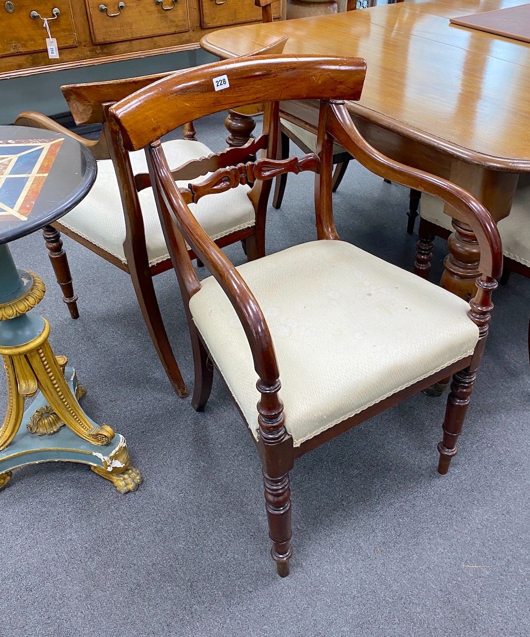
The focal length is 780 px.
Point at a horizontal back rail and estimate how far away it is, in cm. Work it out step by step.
Position in the image: (233, 90)
Endpoints: (110, 113), (364, 63)
Apparent span = sqrt((364 - 110)^2 + (113 - 63)^2) = 259 px
True span ≈ 44.8 cm
Distance from the camera = focal length * true span / apparent span = 780 * 44.8 / 259 = 134.9 cm
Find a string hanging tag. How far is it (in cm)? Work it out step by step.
Position in the image: (50, 42)
Endpoints: (44, 18), (55, 59)
Apparent span = sqrt((55 - 44)^2 + (59 - 18)^2) = 42 px
True span ≈ 14.3 cm
Distance from the camera = focal length * true span / apparent span = 780 * 14.3 / 42 = 265.6 cm
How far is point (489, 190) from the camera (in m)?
1.39
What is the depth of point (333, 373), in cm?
127.3
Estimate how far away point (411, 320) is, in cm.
136.2
